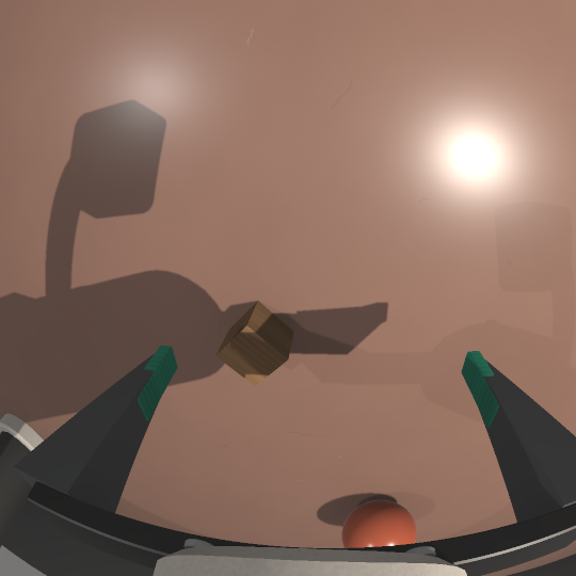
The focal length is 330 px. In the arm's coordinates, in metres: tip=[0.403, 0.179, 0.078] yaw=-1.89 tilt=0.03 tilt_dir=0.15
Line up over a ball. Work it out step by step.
Ball: at (379, 526)
Going straight down, the gripper lands at: (322, 298)
Gap right in the image ≈ 0.043 m
Gap up in the image ≈ -0.169 m
Image right, in the arm's axes = (cos(yaw), sin(yaw)) = (cos(-1.89), sin(-1.89)) = (-0.314, -0.949)
Image up, in the arm's axes = (-sin(yaw), cos(yaw)) = (0.949, -0.314)
Move = gap right × image right + gap up × image up = 0.043 × (-0.314, -0.949) + (-0.169) × (0.949, -0.314) = (-0.174, 0.012) m
Target = tip + move = (0.403, 0.179) + (-0.174, 0.012) = (0.229, 0.191) m
Distance to move = √((-0.174)² + 0.012²) = 0.174 m
Lined up already (within 0.02 m)? 0.174 ≥ 0.02, so no
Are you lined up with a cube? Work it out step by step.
Cube: at (256, 345)
Going straight down, the gripper lands at: (322, 298)
Gap right in the image ≈ -0.028 m
Gap up in the image ≈ -0.013 m
Image right, in the arm's axes = (cos(yaw), sin(yaw)) = (cos(-1.89), sin(-1.89)) = (-0.314, -0.949)
Image up, in the arm's axes = (-sin(yaw), cos(yaw)) = (0.949, -0.314)
Move = gap right × image right + gap up × image up = -0.028 × (-0.314, -0.949) + (-0.013) × (0.949, -0.314) = (-0.004, 0.031) m
Target = tip + move = (0.403, 0.179) + (-0.004, 0.031) = (0.399, 0.210) m
Distance to move = √((-0.004)² + 0.031²) = 0.031 m
Lined up (within 0.02 m)? 0.031 ≥ 0.02, so no
